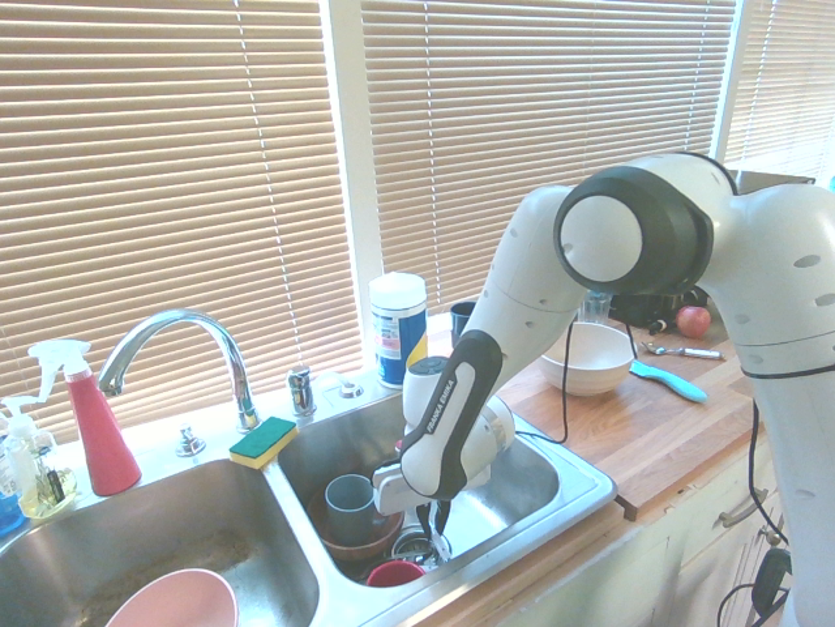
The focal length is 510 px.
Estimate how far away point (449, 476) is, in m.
0.632
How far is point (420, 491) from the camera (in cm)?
66.2
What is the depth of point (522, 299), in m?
0.552
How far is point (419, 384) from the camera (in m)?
0.736
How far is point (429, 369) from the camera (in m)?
0.743
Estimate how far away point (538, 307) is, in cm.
54.8
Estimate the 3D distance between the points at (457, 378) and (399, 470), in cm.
28.9
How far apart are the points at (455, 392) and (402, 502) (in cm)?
31.6
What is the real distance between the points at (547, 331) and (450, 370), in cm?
11.8
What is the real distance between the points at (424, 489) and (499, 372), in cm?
19.4
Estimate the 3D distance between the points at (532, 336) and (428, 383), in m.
0.215
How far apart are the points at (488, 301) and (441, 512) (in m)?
0.459
